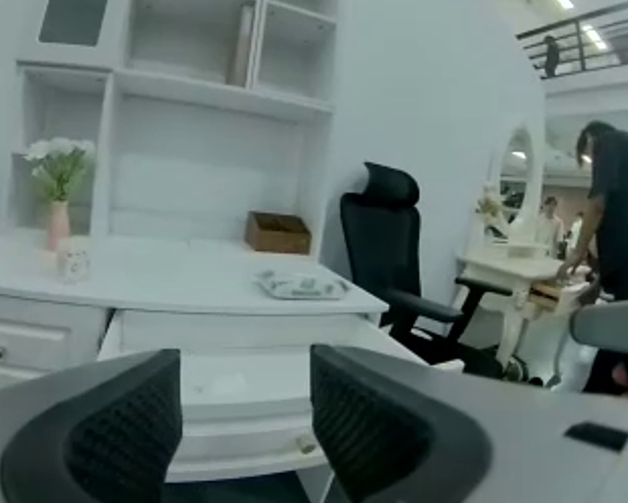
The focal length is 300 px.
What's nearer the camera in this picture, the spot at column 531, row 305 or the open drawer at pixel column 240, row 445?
The open drawer at pixel column 240, row 445.
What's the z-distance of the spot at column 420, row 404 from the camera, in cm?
8.1 centimetres.
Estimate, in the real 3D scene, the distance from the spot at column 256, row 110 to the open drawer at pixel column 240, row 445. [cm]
96.9 centimetres.
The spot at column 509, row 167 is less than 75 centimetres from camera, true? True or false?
False.
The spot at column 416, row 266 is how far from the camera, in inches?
54.5 inches.
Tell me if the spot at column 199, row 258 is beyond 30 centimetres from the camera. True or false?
True.
